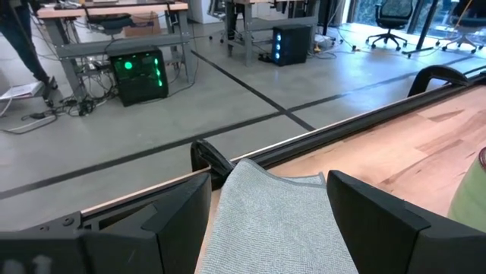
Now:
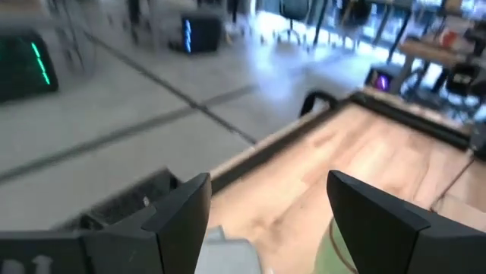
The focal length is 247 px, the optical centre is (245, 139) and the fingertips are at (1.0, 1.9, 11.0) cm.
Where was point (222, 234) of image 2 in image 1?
[324, 180]
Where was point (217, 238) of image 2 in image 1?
[319, 183]
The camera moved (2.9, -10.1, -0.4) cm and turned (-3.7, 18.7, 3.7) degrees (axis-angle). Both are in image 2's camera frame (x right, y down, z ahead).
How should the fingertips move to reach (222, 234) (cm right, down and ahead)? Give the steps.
Match in image 1: (324, 180)
Lens distortion: small
Without the rotation = (324, 180) rotated by (3.7, -18.7, -3.7) degrees = (242, 160)
Shift in y = 160 - 234 = -74 px
Pixels from centre = 160 - 139 = 21 px
Depth = (focal length × move down - pixels from centre × move ahead) / shift = (247 × (-10.1) - 21 × (-0.4)) / (-74) = (-2494.7 - (-8.4)) / (-74) = -2486.3 / (-74) = 33.6 cm
Right of the camera = (x - centre x) × depth / focal length = (222 - 245) × 33.6 / 247 = -3.1 cm
Down from the camera = (y - centre y) × depth / focal length = (234 - 139) × 33.6 / 247 = 12.9 cm
Offset = (right, down, depth) - fingertips = (-3.1, 12.9, 33.6) - (1.0, 1.9, 11.0) = (-4.1, 11.0, 22.6) cm
Would the fingertips close on that exact spot? no
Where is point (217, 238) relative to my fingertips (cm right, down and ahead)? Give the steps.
Match in image 1: (319, 183)
Lens distortion: small
Without the rotation = (319, 183) rotated by (3.7, -18.7, -3.7) degrees = (238, 163)
Shift in y = 163 - 238 = -75 px
Pixels from centre = 163 - 139 = 24 px
Depth = (focal length × move down - pixels from centre × move ahead) / shift = (247 × (-10.1) - 24 × (-0.4)) / (-75) = (-2494.7 - (-9.6)) / (-75) = -2485.1 / (-75) = 33.1 cm
Right of the camera = (x - centre x) × depth / focal length = (217 - 245) × 33.1 / 247 = -3.8 cm
Down from the camera = (y - centre y) × depth / focal length = (238 - 139) × 33.1 / 247 = 13.3 cm
Offset = (right, down, depth) - fingertips = (-3.8, 13.3, 33.1) - (1.0, 1.9, 11.0) = (-4.8, 11.4, 22.1) cm
Would the fingertips close on that exact spot? no
